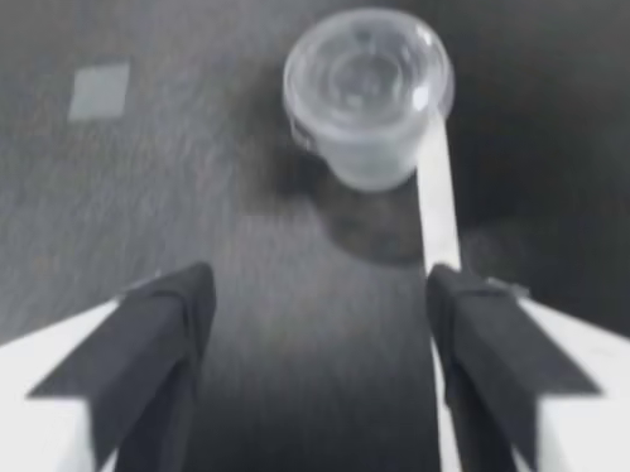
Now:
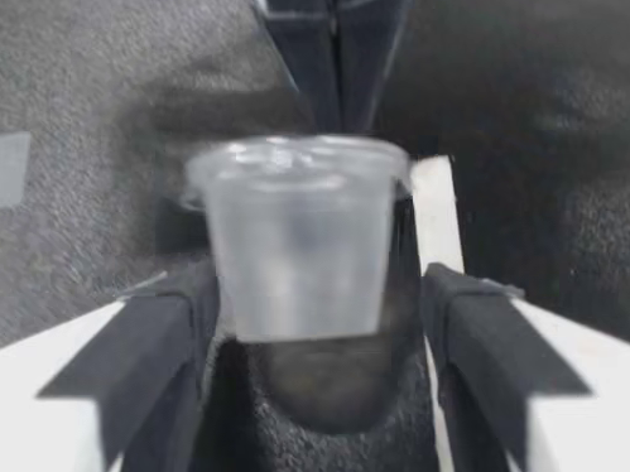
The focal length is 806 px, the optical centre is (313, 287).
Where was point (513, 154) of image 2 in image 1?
[487, 82]
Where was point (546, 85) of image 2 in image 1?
[513, 37]
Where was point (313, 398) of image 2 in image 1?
[337, 239]
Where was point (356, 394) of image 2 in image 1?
[369, 236]
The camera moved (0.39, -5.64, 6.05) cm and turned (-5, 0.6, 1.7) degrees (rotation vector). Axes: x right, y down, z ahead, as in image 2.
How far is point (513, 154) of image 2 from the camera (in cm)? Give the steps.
In image 1: (487, 82)
Lens distortion: small
With the camera's turn undone = (487, 82) rotated by (5, -0.6, -1.7) degrees = (475, 1)
Parallax in y = 1 − 154 = -153 px
Pixels from centre = 1 − 287 = -286 px
Depth = (focal length × move down − pixels from centre × move ahead) / parallax = (806 × (-5.64) − (-286) × 6.05) / (-153) = (-4545.84 − (-1730.3)) / (-153) = -2815.54 / (-153) = 18.4 cm
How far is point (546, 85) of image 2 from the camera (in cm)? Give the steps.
In image 1: (513, 37)
Lens distortion: small
With the camera's turn undone = (513, 37) rotated by (5, -0.6, -1.7) degrees = (502, -48)
Parallax in y = -48 − 85 = -133 px
Pixels from centre = -48 − 287 = -335 px
Depth = (focal length × move down − pixels from centre × move ahead) / parallax = (806 × (-5.64) − (-335) × 6.05) / (-133) = (-4545.84 − (-2026.75)) / (-133) = -2519.09 / (-133) = 18.9 cm
